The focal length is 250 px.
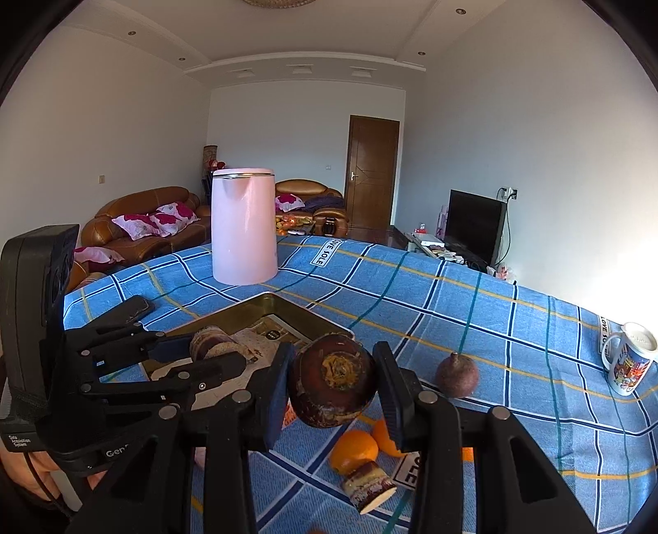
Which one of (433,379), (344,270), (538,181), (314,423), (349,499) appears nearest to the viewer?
(314,423)

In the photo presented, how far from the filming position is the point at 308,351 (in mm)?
103

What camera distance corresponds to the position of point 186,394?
10.5 cm

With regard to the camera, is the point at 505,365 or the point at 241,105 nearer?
the point at 505,365

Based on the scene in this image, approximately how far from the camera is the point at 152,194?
2314 millimetres

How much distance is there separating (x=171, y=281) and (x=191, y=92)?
4364 mm

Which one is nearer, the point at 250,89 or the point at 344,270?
the point at 344,270

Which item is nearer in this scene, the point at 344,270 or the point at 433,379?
the point at 433,379

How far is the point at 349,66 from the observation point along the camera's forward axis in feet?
9.075

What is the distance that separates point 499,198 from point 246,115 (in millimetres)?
4114

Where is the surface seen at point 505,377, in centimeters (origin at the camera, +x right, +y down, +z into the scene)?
(22.4, 12.2, 25.3)

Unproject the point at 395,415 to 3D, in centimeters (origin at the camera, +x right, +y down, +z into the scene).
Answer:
(2.1, 4.3, 7.3)

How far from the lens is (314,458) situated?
170mm

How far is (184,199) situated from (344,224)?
7.454 feet

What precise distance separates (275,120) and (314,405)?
15.127ft

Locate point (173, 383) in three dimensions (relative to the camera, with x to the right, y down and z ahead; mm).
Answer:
(-83, 53, 106)

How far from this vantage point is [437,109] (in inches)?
92.87

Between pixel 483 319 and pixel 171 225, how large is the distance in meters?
2.663

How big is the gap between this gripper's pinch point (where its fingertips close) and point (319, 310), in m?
0.259

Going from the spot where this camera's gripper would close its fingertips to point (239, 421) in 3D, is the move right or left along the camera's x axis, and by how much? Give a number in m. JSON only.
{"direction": "left", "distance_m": 0.030}

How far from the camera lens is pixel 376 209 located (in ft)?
14.374

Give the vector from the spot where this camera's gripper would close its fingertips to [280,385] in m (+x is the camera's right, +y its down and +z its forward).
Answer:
(-0.021, 0.002, -0.041)

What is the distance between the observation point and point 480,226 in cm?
152.2

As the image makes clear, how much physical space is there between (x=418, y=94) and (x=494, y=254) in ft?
10.089

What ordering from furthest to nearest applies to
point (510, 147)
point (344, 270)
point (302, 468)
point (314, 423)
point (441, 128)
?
1. point (441, 128)
2. point (510, 147)
3. point (344, 270)
4. point (302, 468)
5. point (314, 423)

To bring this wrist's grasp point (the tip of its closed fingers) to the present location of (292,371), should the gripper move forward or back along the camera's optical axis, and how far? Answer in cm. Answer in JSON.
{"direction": "back", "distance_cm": 3.0}

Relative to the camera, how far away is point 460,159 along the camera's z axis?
79.18 inches
